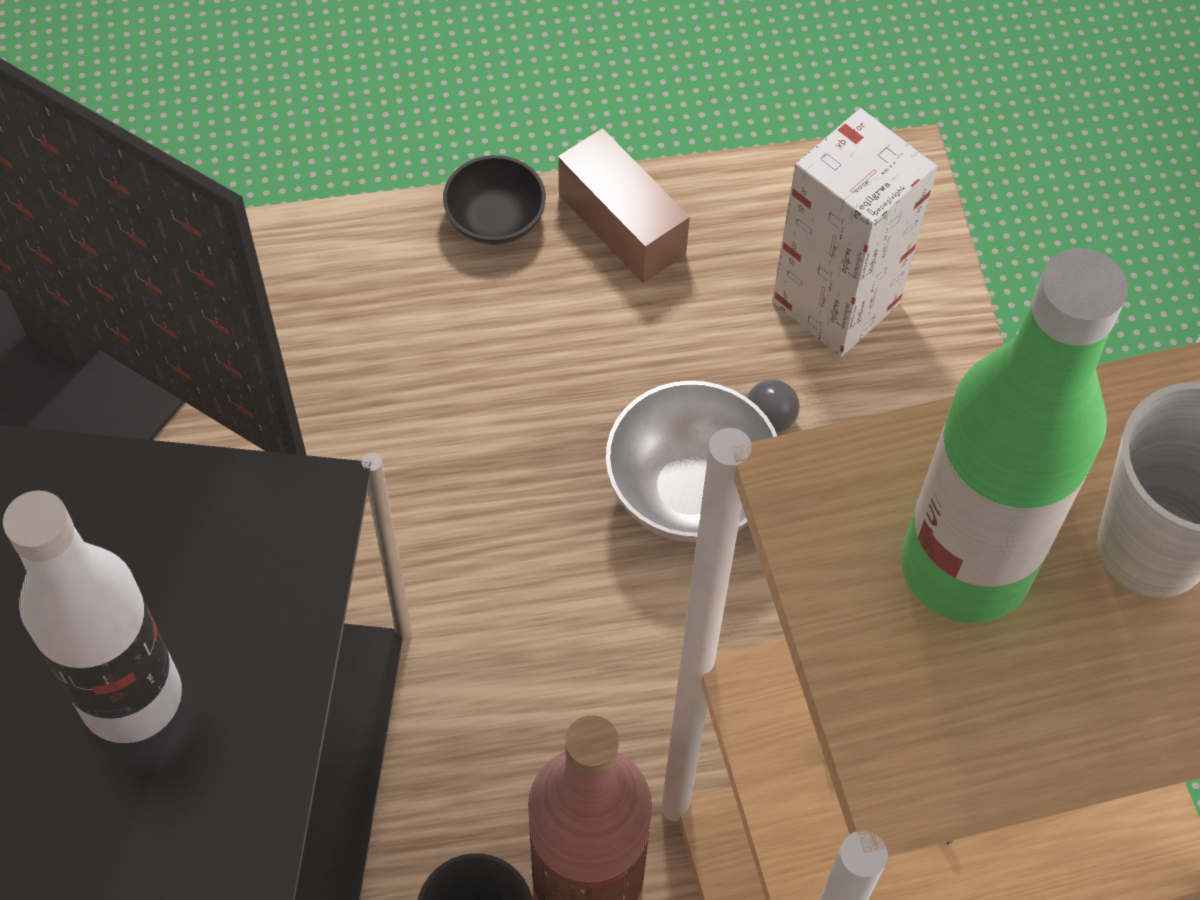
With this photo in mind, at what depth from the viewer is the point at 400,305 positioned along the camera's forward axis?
1.591m

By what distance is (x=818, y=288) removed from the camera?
5.012 ft

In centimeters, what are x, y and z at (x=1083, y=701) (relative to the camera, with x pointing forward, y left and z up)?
(86.1, -21.2, -11.0)

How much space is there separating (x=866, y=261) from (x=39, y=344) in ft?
2.140

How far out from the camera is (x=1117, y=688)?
2.835 ft

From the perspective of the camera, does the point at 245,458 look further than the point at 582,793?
Yes

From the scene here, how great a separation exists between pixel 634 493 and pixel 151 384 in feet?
1.280

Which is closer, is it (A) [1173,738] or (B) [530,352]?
(A) [1173,738]

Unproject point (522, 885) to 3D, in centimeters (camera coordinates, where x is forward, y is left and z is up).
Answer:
(126.5, 5.0, -28.1)

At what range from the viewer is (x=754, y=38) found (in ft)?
8.519

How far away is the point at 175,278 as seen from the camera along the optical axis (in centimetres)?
125.0

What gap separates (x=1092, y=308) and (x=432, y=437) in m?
0.903

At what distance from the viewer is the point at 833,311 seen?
153.4 centimetres

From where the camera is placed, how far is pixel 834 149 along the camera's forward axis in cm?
143.9

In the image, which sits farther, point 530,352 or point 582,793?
point 530,352

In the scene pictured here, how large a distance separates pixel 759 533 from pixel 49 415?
80.7 centimetres

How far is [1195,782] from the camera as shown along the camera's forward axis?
6.949 feet
